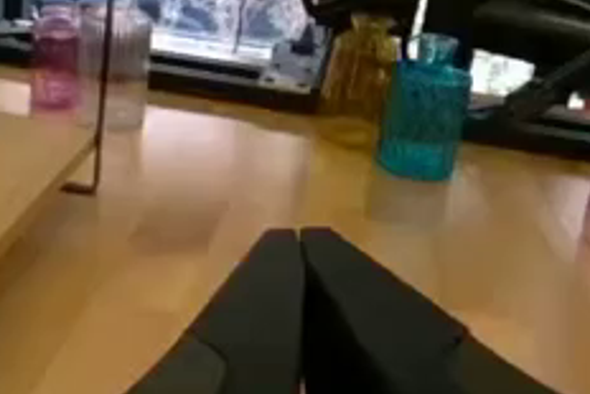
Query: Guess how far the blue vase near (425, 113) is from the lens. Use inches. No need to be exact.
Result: About 25in from the camera.
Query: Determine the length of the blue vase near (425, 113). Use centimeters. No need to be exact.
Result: Maybe 11cm.
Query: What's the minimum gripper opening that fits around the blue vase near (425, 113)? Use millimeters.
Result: I'd put it at 58mm.
